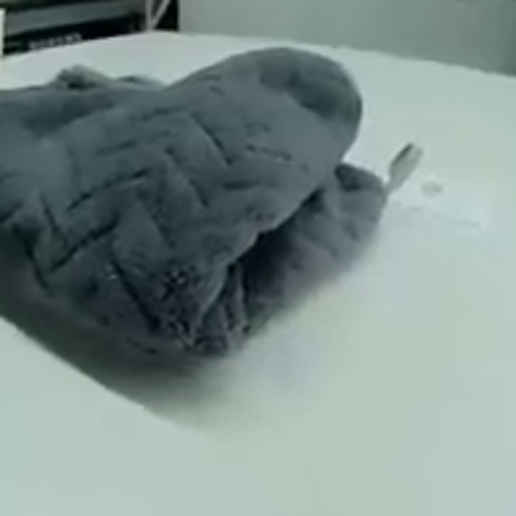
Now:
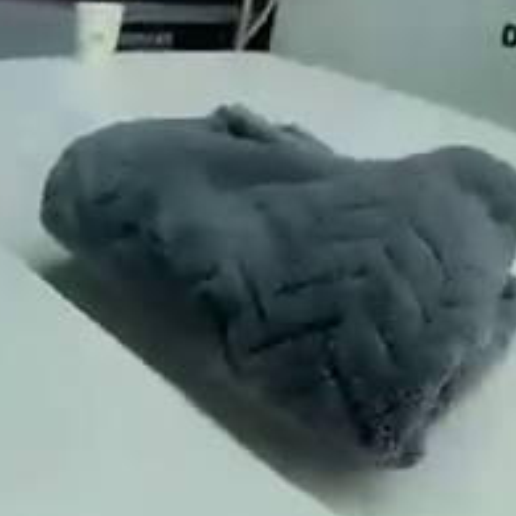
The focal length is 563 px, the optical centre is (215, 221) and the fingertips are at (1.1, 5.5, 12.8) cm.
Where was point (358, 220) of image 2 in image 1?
[144, 129]
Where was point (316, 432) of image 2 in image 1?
[111, 330]
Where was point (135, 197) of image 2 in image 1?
out of view
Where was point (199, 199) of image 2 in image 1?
[12, 146]
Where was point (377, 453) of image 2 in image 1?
[168, 340]
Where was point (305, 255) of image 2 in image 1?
[90, 169]
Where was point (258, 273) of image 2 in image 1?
[52, 196]
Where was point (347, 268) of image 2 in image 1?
[128, 172]
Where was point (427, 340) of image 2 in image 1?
[207, 221]
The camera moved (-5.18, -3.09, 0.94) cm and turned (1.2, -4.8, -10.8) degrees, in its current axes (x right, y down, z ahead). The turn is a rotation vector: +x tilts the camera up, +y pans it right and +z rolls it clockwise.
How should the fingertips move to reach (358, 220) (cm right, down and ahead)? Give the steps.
Match in image 1: (144, 129)
Lens distortion: small
Corrected for the turn = (144, 129) rotated by (-1.2, 4.8, 10.8) degrees = (209, 134)
Shift in x = 209 - 358 = -149 px
Pixels from centre = 209 - 215 = -6 px
Depth = (focal length * move right - pixels from centre * move ahead) / shift = (563 * (-5.18) - (-6) * 0.94) / (-149) = (-2916.34 - (-5.64)) / (-149) = -2910.7 / (-149) = 19.5 cm
Right of the camera ~ 5.1 cm
Down from the camera ~ 0.0 cm
From the fingertips = (right, down, depth) - fingertips = (5.1, 0.0, 19.5) - (1.1, 5.5, 12.8) = (4.0, -5.5, 6.7) cm
Would closing now pinch that exact spot? no
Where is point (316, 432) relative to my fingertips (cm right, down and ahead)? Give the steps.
Match in image 1: (111, 330)
Lens distortion: significant, but it mostly cancels in the depth
Corrected for the turn = (111, 330) rotated by (-1.2, 4.8, 10.8) degrees = (139, 324)
Shift in x = 139 - 316 = -177 px
Pixels from centre = 139 - 215 = -76 px
Depth = (focal length * move right - pixels from centre * move ahead) / shift = (563 * (-5.18) - (-76) * 0.94) / (-177) = (-2916.34 - (-71.44)) / (-177) = -2844.9 / (-177) = 16.1 cm
Right of the camera ~ 3.1 cm
Down from the camera ~ 6.4 cm
From the fingertips = (right, down, depth) - fingertips = (3.1, 6.4, 16.1) - (1.1, 5.5, 12.8) = (2.0, 0.9, 3.3) cm
Would closing now pinch that exact spot? no
